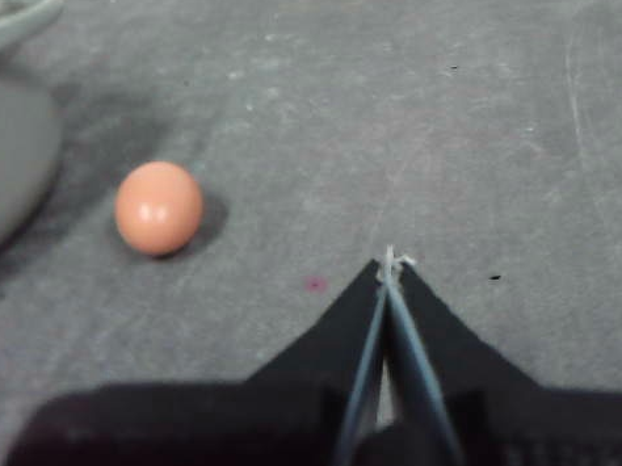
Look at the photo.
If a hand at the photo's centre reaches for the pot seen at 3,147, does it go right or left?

left

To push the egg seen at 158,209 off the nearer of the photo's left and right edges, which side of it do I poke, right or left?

right

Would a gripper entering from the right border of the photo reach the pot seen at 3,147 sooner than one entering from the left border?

no

